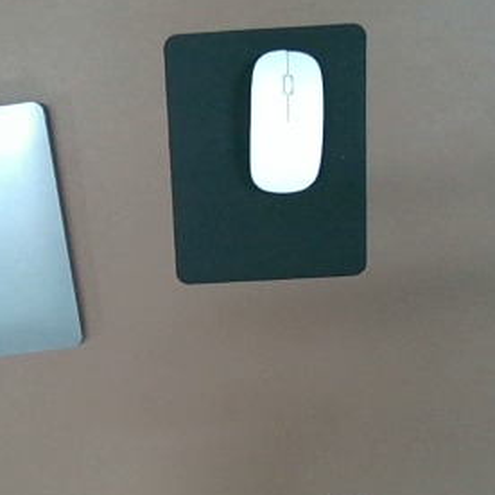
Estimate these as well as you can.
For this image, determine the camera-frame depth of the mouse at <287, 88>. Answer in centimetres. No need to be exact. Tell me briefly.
The depth of the mouse at <287, 88> is 55 centimetres.
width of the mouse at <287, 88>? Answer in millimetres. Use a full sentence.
The real-world width of the mouse at <287, 88> is close to 59 millimetres.
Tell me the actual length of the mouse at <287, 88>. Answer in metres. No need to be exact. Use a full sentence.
Based on the photo, the length of the mouse at <287, 88> is estimated at 0.11 metres.
